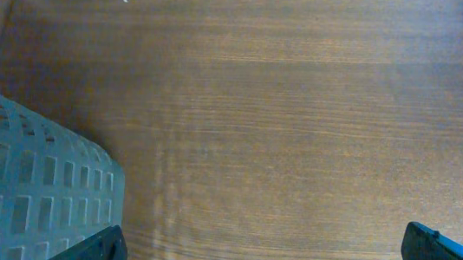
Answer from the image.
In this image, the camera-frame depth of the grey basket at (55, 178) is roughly 0.244 meters.
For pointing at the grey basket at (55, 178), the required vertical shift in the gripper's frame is down.
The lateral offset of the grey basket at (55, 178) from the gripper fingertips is 0.184 meters to the left.
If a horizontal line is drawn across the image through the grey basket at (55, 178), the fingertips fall below it.
